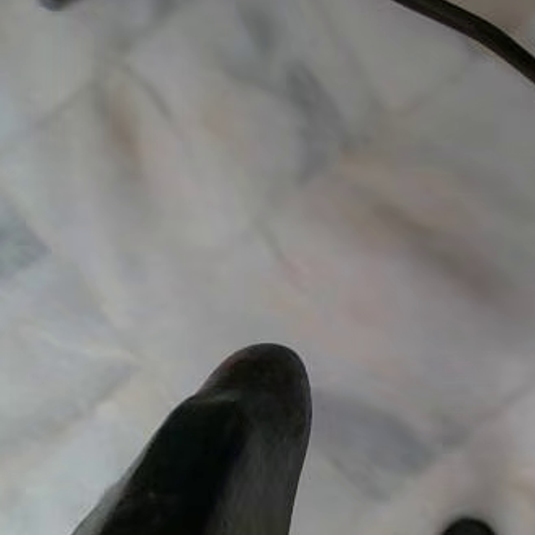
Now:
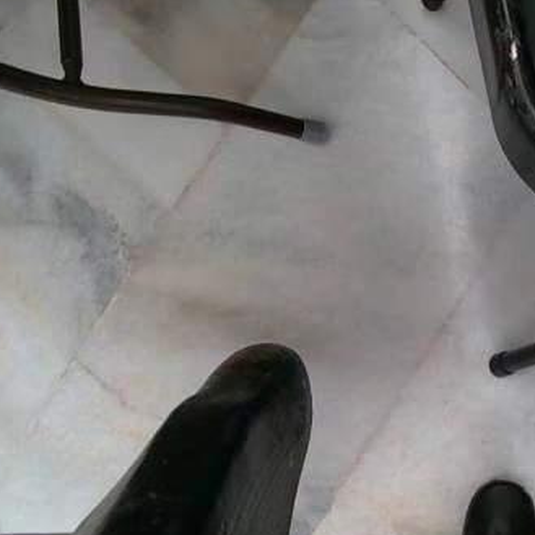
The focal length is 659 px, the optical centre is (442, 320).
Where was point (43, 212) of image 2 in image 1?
[275, 80]
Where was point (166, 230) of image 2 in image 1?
[385, 133]
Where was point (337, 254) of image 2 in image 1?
out of view
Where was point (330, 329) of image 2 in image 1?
[512, 277]
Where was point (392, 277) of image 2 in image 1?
out of view
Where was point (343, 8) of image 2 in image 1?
out of view
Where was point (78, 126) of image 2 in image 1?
[333, 12]
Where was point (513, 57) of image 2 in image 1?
out of view
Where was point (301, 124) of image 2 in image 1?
out of view
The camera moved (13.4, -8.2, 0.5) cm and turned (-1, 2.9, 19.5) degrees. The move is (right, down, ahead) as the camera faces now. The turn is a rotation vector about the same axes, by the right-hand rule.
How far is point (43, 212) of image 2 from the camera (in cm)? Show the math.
Match in image 1: (275, 80)
Lens distortion: small
Without the rotation = (275, 80) rotated by (1, -2.9, -19.5) degrees = (164, 140)
Shift in x = 164 - 43 = 121 px
Pixels from centre = 164 - 442 = -278 px
Depth = (focal length * move right - pixels from centre * move ahead) / shift = (659 * 13.4 - (-278) * 0.5) / 121 = (8830.6 - (-139)) / 121 = 8969.6 / 121 = 74.1 cm
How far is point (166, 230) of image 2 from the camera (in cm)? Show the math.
Match in image 1: (385, 133)
Lens distortion: small
Without the rotation = (385, 133) rotated by (1, -2.9, -19.5) degrees = (289, 155)
Shift in x = 289 - 166 = 123 px
Pixels from centre = 289 - 442 = -153 px
Depth = (focal length * move right - pixels from centre * move ahead) / shift = (659 * 13.4 - (-153) * 0.5) / 123 = (8830.6 - (-76.5)) / 123 = 8907.1 / 123 = 72.4 cm
